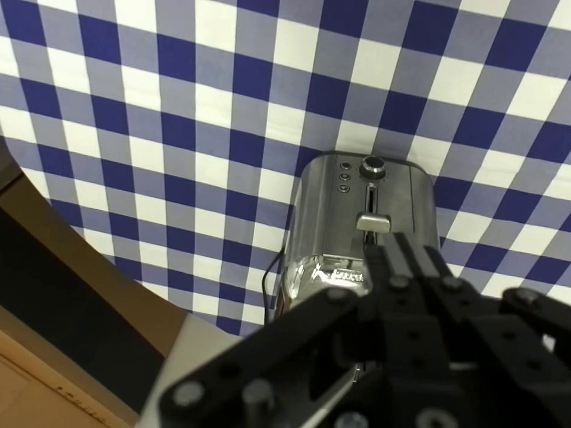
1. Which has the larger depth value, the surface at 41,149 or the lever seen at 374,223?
The surface at 41,149.
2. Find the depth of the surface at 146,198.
23.2 inches.
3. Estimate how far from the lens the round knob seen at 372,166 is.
17.1 inches.
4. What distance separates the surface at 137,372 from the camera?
41.5 inches.
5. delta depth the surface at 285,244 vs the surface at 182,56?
5.4 inches.
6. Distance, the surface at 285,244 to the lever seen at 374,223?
9.7 inches.
